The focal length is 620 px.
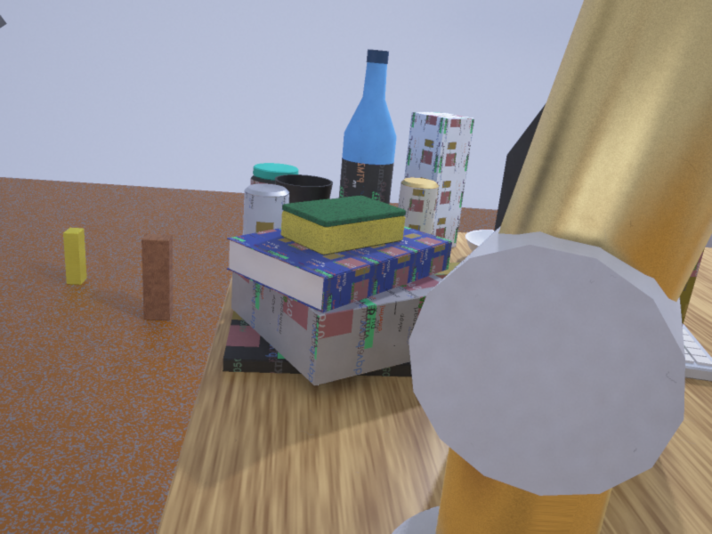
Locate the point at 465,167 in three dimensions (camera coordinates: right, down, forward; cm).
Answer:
(17.6, -16.0, 100.2)

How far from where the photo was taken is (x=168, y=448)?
1928 millimetres

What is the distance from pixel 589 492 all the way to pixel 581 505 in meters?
0.038

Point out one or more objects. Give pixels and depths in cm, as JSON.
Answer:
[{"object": "box", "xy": [441, 163], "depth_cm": 96.4}, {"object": "book", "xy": [336, 270], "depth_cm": 54.4}, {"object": "sponge", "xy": [342, 223], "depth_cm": 58.0}]

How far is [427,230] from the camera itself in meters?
0.868

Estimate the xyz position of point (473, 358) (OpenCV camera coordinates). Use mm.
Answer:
(46, 36, 244)

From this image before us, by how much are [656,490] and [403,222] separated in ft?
1.069

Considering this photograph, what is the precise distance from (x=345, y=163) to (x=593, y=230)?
678mm

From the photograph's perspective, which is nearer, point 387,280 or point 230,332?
point 387,280

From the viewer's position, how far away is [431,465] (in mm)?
480

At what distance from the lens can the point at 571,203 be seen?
0.754 feet

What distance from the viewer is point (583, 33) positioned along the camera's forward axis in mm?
228

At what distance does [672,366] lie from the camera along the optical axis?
213 mm

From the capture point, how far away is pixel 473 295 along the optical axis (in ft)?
0.777

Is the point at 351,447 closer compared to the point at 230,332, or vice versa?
the point at 351,447

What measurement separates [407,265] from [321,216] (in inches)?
3.91

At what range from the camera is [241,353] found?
1.958 feet
